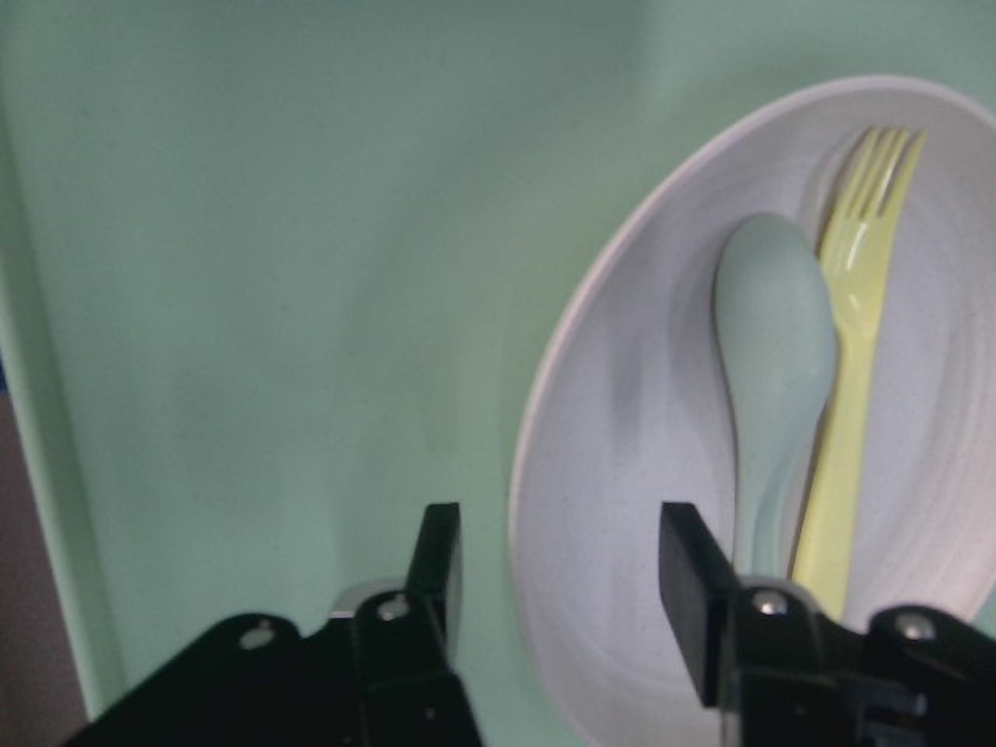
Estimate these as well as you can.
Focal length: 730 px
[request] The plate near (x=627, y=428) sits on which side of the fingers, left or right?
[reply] right
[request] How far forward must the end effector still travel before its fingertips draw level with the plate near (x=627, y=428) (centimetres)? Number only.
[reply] 5
